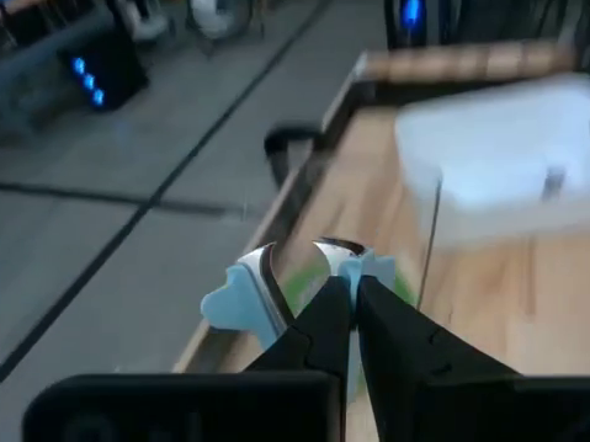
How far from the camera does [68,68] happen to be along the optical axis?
302.1 centimetres

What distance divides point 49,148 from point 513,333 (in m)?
3.25

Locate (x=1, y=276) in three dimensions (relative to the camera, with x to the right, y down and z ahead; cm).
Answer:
(-138.2, 26.3, 195.1)

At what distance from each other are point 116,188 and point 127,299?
2.902ft

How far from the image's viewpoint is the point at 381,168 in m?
0.50

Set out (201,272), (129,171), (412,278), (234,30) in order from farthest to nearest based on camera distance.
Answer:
(234,30), (129,171), (201,272), (412,278)

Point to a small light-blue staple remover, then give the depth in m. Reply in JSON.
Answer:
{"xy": [245, 304], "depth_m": 0.141}

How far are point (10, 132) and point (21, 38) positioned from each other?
727 millimetres

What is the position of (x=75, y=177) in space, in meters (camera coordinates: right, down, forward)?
(-1.329, -0.261, 2.496)

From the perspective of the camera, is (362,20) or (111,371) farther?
(362,20)

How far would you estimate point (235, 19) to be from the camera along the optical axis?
3.60 meters

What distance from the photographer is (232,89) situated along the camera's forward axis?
116.61 inches

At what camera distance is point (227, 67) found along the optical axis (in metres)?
3.33

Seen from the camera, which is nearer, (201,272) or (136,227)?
(201,272)

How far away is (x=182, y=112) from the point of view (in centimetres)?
286.4

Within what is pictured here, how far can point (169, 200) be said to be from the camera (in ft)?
6.81

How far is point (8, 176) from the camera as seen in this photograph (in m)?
2.71

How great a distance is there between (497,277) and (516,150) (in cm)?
17.7
